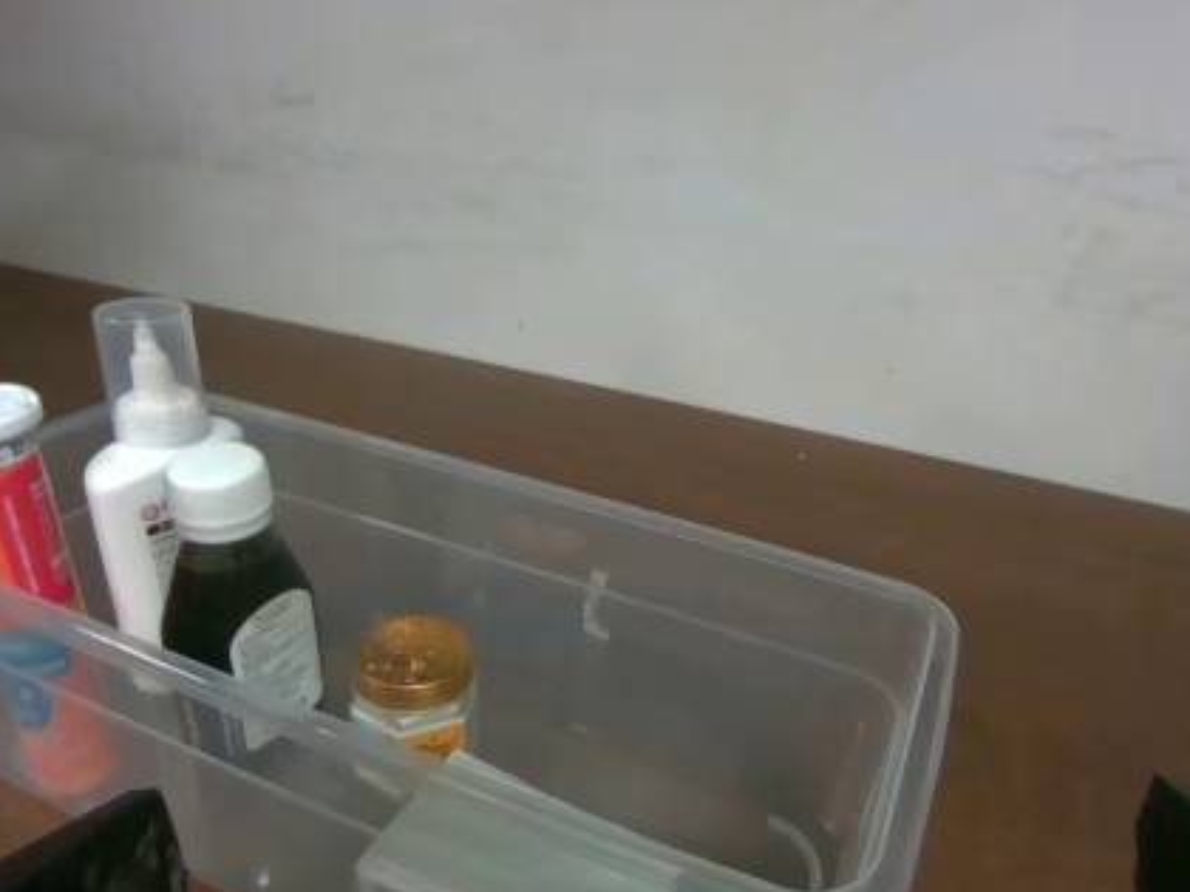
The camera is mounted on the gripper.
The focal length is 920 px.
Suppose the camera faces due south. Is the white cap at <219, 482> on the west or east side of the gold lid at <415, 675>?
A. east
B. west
A.
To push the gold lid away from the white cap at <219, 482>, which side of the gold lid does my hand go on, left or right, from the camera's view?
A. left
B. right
A.
